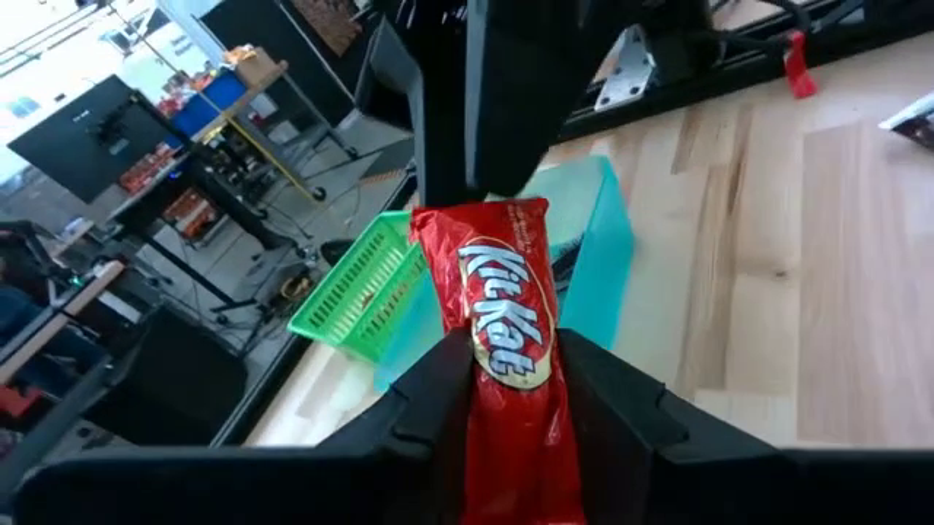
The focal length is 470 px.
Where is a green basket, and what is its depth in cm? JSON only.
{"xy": [361, 327], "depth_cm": 37.6}
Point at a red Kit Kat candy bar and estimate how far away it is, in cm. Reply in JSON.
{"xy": [485, 241], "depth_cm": 10.8}
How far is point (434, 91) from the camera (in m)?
0.147
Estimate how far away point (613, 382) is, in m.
0.078
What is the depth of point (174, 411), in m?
1.965
